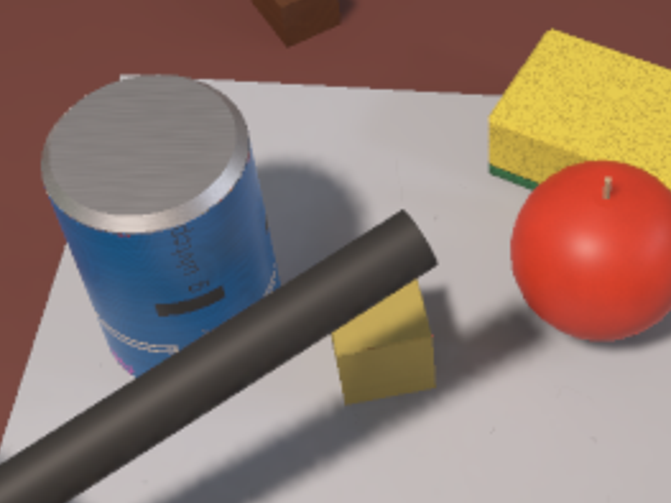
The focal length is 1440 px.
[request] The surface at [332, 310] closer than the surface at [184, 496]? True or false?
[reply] True.
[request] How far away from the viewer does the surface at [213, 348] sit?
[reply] ~0.458 m.
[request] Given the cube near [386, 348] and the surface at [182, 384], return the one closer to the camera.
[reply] The surface at [182, 384].
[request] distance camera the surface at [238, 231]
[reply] ~0.522 m.
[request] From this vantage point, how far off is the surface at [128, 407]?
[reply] ~0.454 m.
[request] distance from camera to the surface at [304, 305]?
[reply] ~0.459 m.
